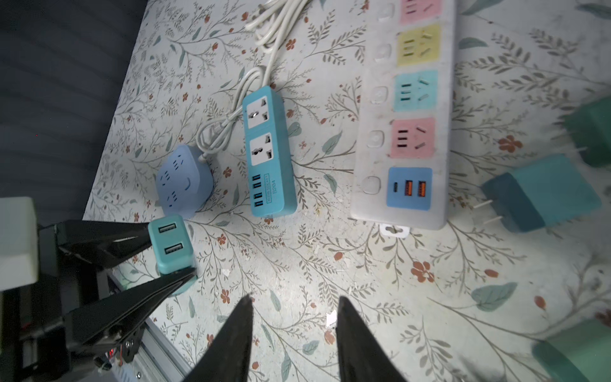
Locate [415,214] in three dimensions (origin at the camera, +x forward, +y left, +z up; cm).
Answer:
(18.2, -10.3, -2.3)

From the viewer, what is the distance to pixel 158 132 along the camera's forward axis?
1.462 feet

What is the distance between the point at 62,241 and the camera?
6.07 inches

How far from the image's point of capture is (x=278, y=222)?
279 millimetres

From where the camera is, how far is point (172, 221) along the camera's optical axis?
0.591 ft

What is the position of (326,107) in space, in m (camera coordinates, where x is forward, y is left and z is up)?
(0.270, -0.041, 0.093)

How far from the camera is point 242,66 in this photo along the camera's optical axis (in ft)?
1.161

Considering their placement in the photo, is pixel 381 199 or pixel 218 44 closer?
pixel 381 199

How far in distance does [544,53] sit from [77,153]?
851 millimetres

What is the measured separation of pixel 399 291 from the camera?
0.205 m

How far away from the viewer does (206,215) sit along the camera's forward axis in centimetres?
34.5

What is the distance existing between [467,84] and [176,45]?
52.9 centimetres

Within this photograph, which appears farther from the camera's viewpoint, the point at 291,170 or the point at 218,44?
the point at 218,44

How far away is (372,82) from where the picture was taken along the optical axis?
0.216 m

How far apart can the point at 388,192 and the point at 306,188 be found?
0.101 m

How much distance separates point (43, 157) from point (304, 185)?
2.127 ft

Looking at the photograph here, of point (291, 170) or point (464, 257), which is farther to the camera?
point (291, 170)
